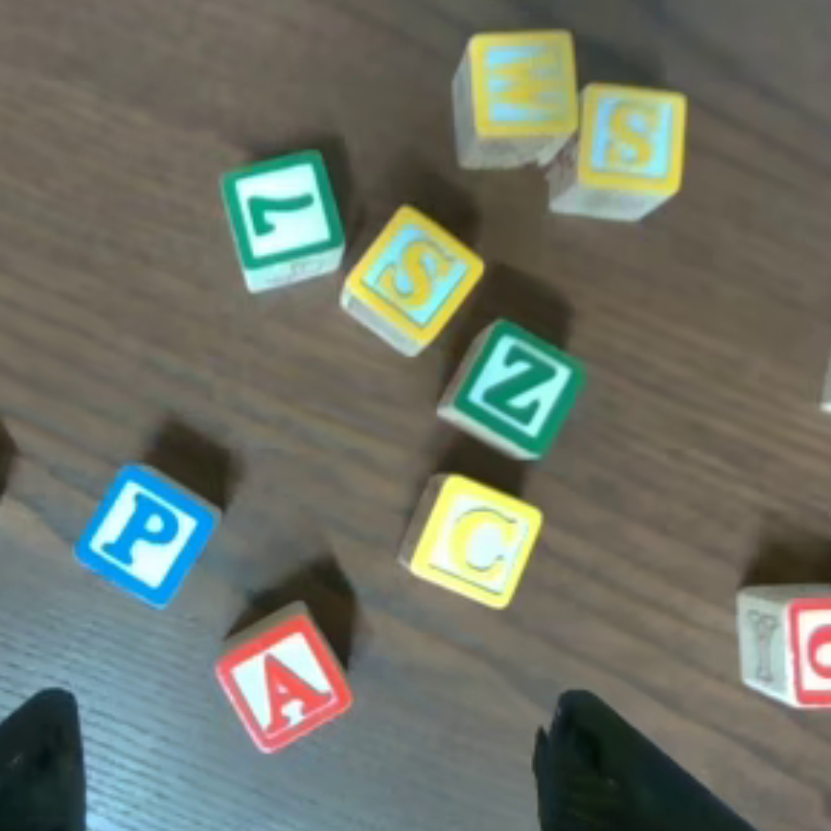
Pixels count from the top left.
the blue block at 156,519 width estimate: 30 mm
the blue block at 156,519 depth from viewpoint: 260 mm
